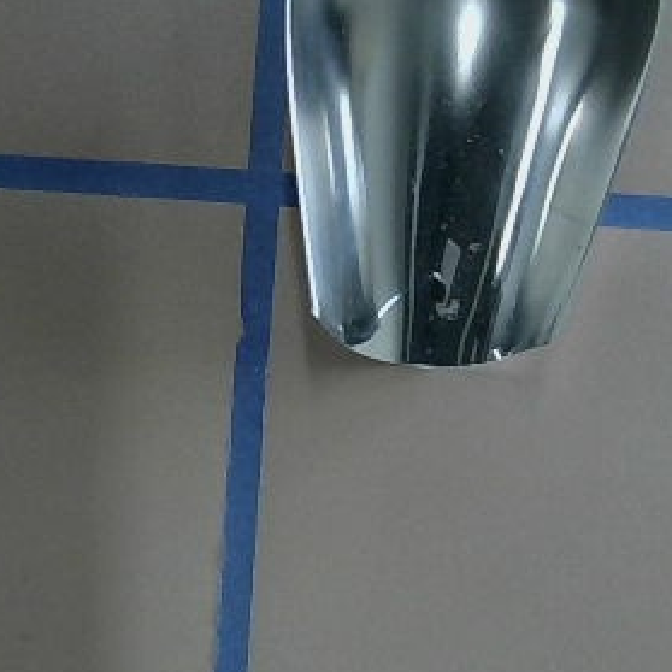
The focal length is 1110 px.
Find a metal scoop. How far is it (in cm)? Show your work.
Position in the image: (475, 1)
Edge pixels: (290, 74), (644, 74)
Size in pixels = 644 - 290 = 354 px
True size ≈ 9.3 cm
Distance = focal length * true size / size in pixels = 1110 * 9.3 / 354 = 29.2 cm
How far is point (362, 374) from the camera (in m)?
0.33
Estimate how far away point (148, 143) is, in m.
0.33
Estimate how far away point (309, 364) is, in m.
0.33
